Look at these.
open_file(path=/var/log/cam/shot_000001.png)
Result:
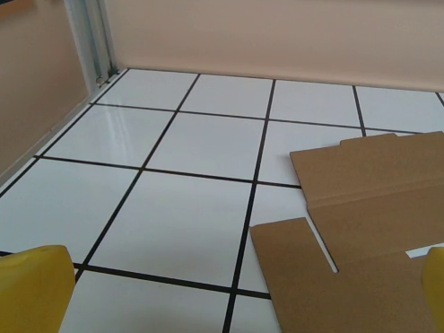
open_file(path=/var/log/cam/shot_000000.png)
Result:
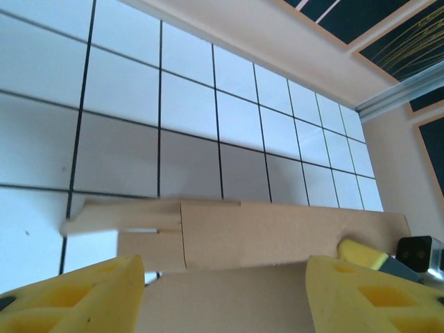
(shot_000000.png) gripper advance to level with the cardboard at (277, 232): 4.2 inches.
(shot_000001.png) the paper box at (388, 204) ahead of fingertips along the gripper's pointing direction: 6.1 inches.
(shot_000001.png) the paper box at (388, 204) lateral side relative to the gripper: Right.
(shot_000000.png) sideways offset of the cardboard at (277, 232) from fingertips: 1.7 inches right.
